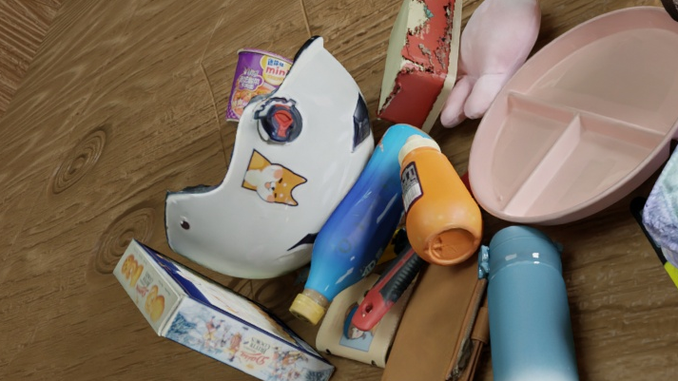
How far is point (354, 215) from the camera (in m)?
0.827
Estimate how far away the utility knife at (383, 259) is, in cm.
91.9
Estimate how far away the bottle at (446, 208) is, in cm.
78.3
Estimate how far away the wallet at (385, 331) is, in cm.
84.4
